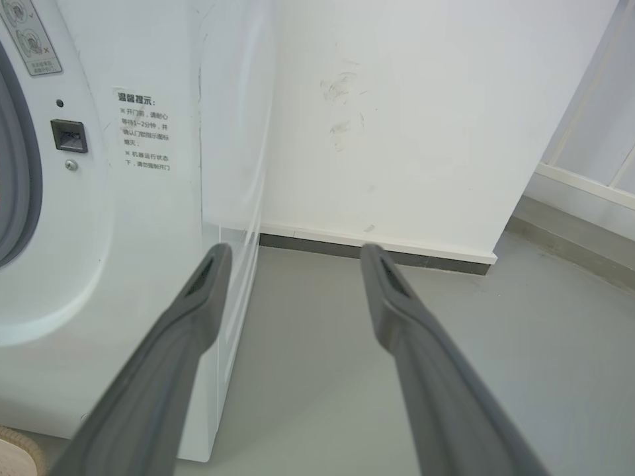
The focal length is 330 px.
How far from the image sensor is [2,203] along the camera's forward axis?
0.795 ft

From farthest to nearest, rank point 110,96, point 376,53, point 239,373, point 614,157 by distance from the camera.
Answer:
1. point 614,157
2. point 376,53
3. point 239,373
4. point 110,96

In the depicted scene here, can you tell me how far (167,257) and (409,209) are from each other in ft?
2.530

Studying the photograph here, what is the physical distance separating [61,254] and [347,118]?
2.225ft

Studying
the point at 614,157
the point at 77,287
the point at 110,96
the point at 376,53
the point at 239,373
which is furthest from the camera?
the point at 614,157

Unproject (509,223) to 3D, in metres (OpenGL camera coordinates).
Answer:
(0.749, 0.059, -1.328)

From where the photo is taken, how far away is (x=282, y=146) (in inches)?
32.83

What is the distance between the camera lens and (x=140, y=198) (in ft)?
0.731

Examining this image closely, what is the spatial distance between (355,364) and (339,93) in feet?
1.989

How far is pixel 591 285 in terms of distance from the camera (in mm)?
1084

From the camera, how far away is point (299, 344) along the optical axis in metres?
0.697

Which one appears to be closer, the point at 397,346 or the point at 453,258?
the point at 397,346

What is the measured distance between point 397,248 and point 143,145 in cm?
84.1

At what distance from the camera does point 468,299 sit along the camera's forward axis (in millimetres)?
923

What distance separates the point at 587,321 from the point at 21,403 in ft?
4.076

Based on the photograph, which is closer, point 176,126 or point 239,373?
point 176,126

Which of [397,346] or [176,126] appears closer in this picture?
[397,346]

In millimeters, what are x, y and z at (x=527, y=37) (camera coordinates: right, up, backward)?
(449, 430, -711)

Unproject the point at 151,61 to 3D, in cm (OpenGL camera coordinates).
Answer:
(-9.4, 10.1, -17.6)

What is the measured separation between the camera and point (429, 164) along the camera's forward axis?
0.857m

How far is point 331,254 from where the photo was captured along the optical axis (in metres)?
0.993

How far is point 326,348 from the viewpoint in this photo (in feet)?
2.296

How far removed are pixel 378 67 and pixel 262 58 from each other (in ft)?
1.287
